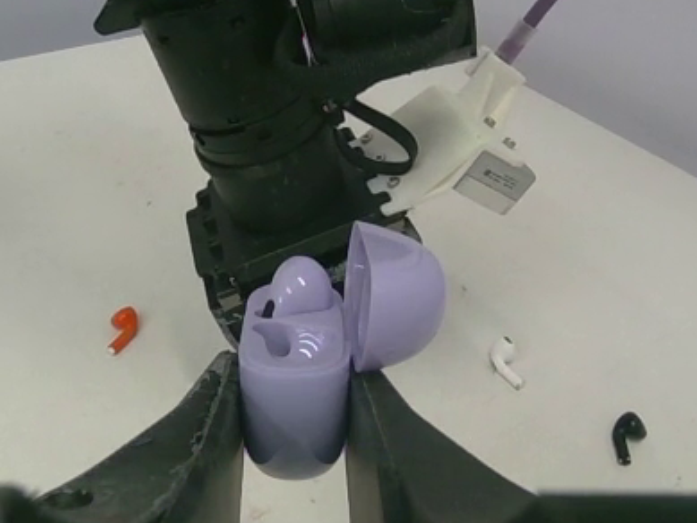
The camera is separated from the spot at (74, 344) by 39.6 centimetres.
Of the spot at (228, 418) and the spot at (457, 353), the one nearer the lens is the spot at (228, 418).
The vector from the spot at (251, 488) to the spot at (464, 183) has a length of 17.9 centimetres.
From the viewpoint of this photo, the spot at (248, 68) is 25.1 centimetres away.
Between the spot at (662, 180) and the spot at (251, 488), the one more in the foreground is the spot at (251, 488).
